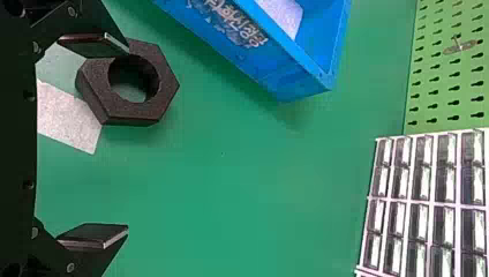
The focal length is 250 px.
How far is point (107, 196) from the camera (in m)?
0.273
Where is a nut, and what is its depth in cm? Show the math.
Position in the image: (115, 111)
Opposite edges: (90, 107), (168, 66)
Size in the image = √((168 − 90)² + (107 − 66)²) = 88 px
Actual size ≈ 8.9 cm
Depth = focal length × actual size ÷ size in the image = 250 × 8.9 ÷ 88 = 25.3 cm
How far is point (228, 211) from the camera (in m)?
0.368
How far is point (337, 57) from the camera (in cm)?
39.9
